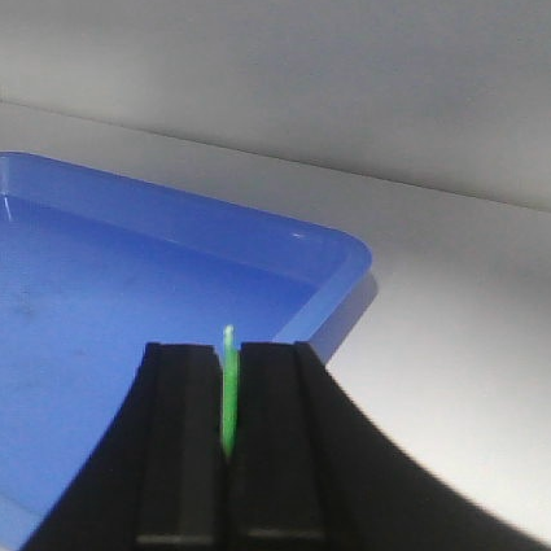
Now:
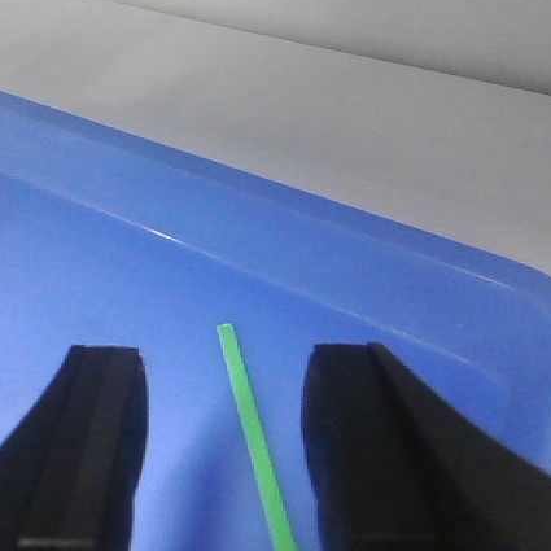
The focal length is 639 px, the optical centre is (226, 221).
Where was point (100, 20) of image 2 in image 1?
[100, 133]
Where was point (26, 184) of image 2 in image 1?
[57, 209]
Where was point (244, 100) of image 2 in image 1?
[196, 175]
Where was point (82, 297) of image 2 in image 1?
[95, 255]
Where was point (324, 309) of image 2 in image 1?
[234, 261]
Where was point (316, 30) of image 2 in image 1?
[246, 139]
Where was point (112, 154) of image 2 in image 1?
[114, 186]
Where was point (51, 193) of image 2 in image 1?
[73, 213]
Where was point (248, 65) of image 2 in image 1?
[200, 158]
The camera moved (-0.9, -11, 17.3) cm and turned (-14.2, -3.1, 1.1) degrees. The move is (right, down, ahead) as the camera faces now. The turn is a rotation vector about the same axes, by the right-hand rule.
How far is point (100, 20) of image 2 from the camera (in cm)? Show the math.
Match in image 1: (100, 133)
Lens distortion: small
With the camera's turn undone = (100, 133) rotated by (14.2, 3.1, -1.1) degrees = (125, -34)
Parallax in y = -34 - 20 = -54 px
Pixels from centre = -34 - 221 = -255 px
Depth = (focal length * move down - pixels from centre * move ahead) / parallax = (639 * (-11) - (-255) * 17.3) / (-54) = (-7029 - (-4411.5)) / (-54) = -2617.5 / (-54) = 48.5 cm
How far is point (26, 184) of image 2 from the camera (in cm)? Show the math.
Match in image 1: (57, 209)
Lens distortion: small
With the camera's turn undone = (57, 209) rotated by (14.2, 3.1, -1.1) degrees = (87, 51)
Parallax in y = 51 - 184 = -133 px
Pixels from centre = 51 - 221 = -170 px
Depth = (focal length * move down - pixels from centre * move ahead) / parallax = (639 * (-11) - (-170) * 17.3) / (-133) = (-7029 - (-2941)) / (-133) = -4088 / (-133) = 30.7 cm
